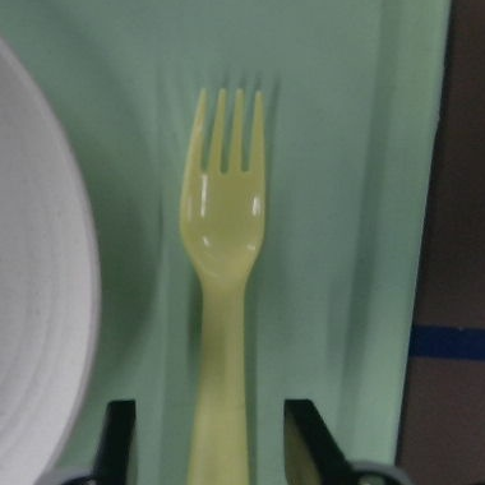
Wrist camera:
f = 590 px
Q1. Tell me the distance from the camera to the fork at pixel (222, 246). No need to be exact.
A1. 18 cm

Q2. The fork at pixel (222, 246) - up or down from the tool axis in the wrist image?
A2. up

